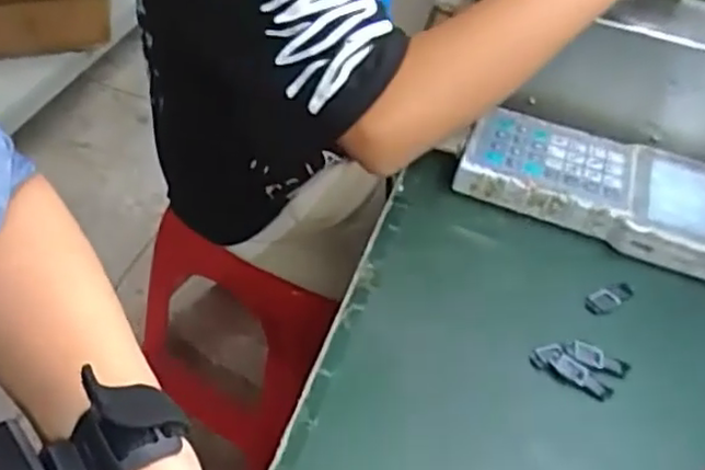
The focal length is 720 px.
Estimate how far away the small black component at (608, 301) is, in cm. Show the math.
Edge pixels: (587, 311), (629, 286)
Real size: about 3.4 cm
Size in the image = sqrt((629 - 587)^2 + (311 - 286)^2) = 49 px
Depth = focal length * real size / size in the image = 720 * 3.4 / 49 = 50.0 cm
